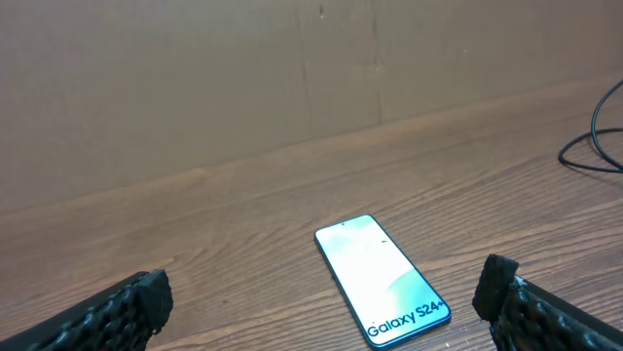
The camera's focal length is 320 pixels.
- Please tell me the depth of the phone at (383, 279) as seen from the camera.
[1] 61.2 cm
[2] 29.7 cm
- 2
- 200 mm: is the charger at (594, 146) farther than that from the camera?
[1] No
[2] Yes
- 2
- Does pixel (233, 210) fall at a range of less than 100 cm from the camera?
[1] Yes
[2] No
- 1
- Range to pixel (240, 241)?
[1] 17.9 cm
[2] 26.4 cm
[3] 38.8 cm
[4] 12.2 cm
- 3
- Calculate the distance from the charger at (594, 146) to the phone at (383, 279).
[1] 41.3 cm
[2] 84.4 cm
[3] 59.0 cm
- 1
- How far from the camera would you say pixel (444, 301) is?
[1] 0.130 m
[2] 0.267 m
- 2
